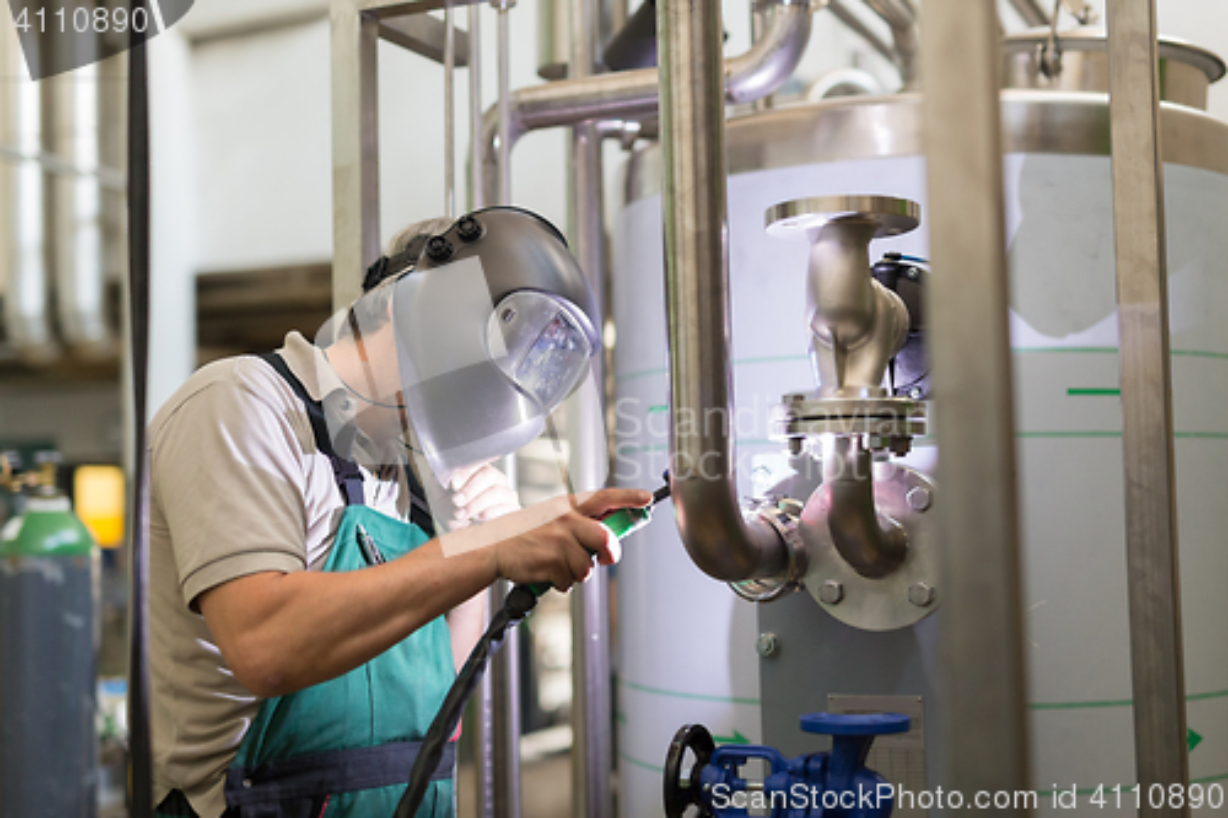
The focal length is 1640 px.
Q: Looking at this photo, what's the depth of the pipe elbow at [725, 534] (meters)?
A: about 1.88 m
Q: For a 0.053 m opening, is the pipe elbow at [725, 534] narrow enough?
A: no
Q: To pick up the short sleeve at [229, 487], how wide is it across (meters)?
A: about 0.18 m
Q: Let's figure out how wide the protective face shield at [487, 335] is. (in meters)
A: about 0.29 m
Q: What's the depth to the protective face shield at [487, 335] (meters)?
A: about 1.94 m
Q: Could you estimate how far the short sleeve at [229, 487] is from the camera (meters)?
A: about 1.86 m
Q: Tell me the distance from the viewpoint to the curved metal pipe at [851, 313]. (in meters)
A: about 1.97 m
